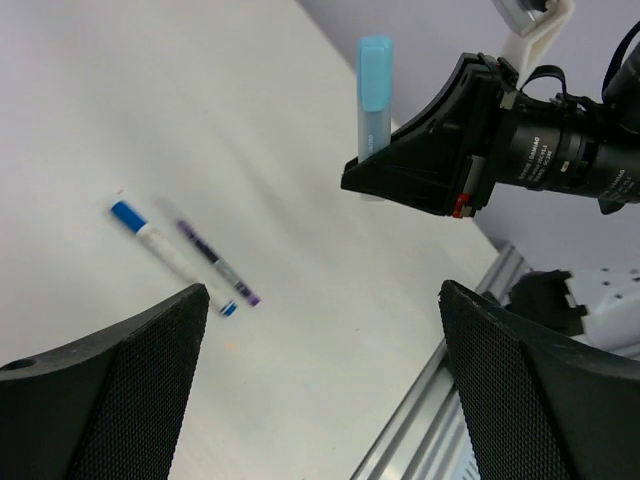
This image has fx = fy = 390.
<question>Judging by the image, how wide do you think the light blue cap seen at (374, 64) is?</question>
<answer>0.02 m.</answer>
<question>Can you estimate how far the small blue pen cap seen at (127, 215) is from the white pen seen at (152, 239)?
a) 0.05 m b) 0.03 m</question>
<answer>b</answer>
